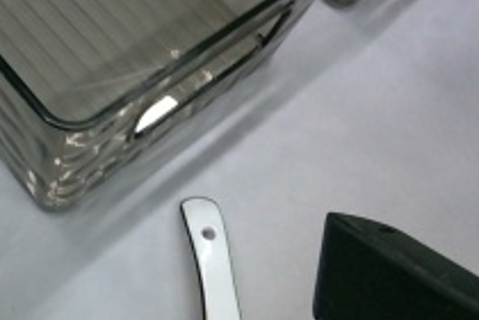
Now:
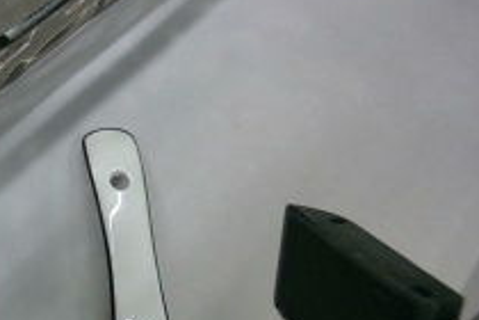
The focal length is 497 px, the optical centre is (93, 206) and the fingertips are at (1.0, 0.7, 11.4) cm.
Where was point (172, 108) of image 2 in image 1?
[244, 185]
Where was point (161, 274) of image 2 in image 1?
[240, 303]
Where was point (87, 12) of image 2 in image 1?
[185, 115]
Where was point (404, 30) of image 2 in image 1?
[422, 134]
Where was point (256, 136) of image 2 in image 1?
[308, 208]
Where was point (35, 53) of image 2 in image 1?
[149, 143]
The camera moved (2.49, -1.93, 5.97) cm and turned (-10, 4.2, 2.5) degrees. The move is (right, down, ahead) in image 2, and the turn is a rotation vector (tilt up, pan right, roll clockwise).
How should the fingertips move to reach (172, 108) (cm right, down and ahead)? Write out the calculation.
Match in image 1: (244, 185)
Lens distortion: small
With the camera's turn undone = (244, 185) rotated by (10, -4.2, -2.5) degrees = (205, 92)
Disparity in x = 205 − 172 = 33 px
Pixels from centre = 205 − 93 = 112 px
Depth = (focal length × move right − pixels from centre × move ahead) / disparity = (497 × 2.49 − 112 × 5.97) / 33 = (1237.53 − 668.64) / 33 = 568.89 / 33 = 17.2 cm
Right of the camera = (x − centre x) × depth / focal length = (172 − 93) × 17.2 / 497 = 2.7 cm
Down from the camera = (y − centre y) × depth / focal length = (108 − 206) × 17.2 / 497 = -3.4 cm
Offset = (right, down, depth) − fingertips = (2.7, -3.4, 17.2) − (1.0, 0.7, 11.4) = (1.7, -4.1, 5.8) cm
Between the fingers? no
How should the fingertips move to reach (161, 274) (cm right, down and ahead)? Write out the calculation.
Match in image 1: (240, 303)
Lens distortion: small
With the camera's turn undone = (240, 303) rotated by (10, -4.2, -2.5) degrees = (201, 209)
Disparity in y = 209 − 274 = -65 px
Pixels from centre = 209 − 206 = 3 px
Depth = (focal length × move down − pixels from centre × move ahead) / disparity = (497 × (-1.93) − 3 × 5.97) / (-65) = (-959.21 − 17.91) / (-65) = -977.12 / (-65) = 15.0 cm
Right of the camera = (x − centre x) × depth / focal length = (161 − 93) × 15.0 / 497 = 2.1 cm
Down from the camera = (y − centre y) × depth / focal length = (274 − 206) × 15.0 / 497 = 2.1 cm
Offset = (right, down, depth) − fingertips = (2.1, 2.1, 15.0) − (1.0, 0.7, 11.4) = (1.1, 1.4, 3.6) cm
Between the fingers? no
